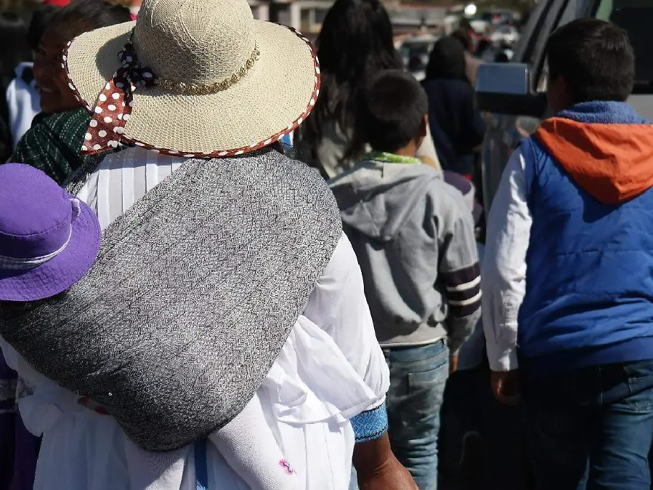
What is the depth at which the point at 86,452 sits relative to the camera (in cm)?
197

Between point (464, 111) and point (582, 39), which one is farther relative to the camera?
point (464, 111)

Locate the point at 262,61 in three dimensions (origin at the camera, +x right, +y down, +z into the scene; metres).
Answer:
(-0.13, -0.36, 2.09)

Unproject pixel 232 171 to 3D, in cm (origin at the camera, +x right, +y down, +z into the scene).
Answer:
(-17, -13, 191)

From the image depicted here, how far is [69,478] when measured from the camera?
1.96 m

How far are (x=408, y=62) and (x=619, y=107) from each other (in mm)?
22085

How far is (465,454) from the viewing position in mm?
4830

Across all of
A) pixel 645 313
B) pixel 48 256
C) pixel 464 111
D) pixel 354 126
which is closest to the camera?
pixel 48 256

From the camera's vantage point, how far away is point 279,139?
2000 mm

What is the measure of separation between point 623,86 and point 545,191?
430mm

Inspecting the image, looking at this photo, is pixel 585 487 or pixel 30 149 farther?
pixel 585 487

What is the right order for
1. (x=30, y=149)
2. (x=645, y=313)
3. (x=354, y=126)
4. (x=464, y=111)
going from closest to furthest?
(x=30, y=149)
(x=645, y=313)
(x=354, y=126)
(x=464, y=111)

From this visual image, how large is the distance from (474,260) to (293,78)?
1824mm

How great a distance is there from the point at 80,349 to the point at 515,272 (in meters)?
1.84

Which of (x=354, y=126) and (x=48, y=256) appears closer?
(x=48, y=256)

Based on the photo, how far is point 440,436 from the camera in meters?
4.88

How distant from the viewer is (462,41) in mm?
10806

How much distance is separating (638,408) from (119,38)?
2.03 meters

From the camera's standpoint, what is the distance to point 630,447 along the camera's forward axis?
10.8 feet

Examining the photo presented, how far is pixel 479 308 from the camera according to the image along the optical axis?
3.88m

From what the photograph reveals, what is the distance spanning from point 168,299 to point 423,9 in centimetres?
7868

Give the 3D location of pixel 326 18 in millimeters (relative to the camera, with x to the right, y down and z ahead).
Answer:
(0, -1081, 5038)

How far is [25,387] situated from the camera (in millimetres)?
2017
